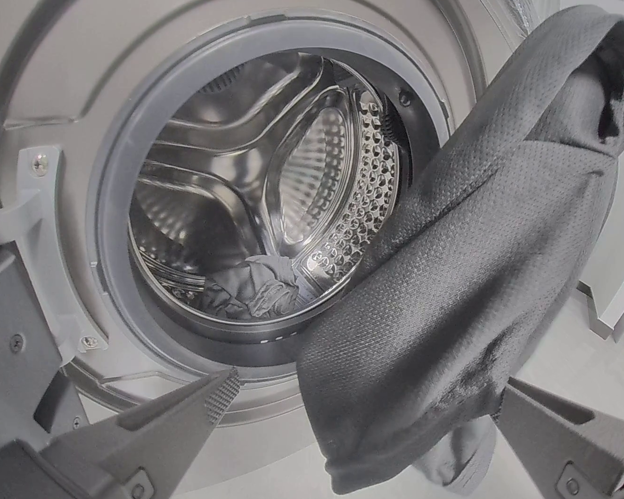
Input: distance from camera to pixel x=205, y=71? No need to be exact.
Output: 10 centimeters
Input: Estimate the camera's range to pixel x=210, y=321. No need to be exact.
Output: 27 centimeters
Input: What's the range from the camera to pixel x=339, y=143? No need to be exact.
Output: 49 centimeters
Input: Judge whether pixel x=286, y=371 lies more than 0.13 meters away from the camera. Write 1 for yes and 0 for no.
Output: 1
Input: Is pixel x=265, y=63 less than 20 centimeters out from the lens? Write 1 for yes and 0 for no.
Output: 0
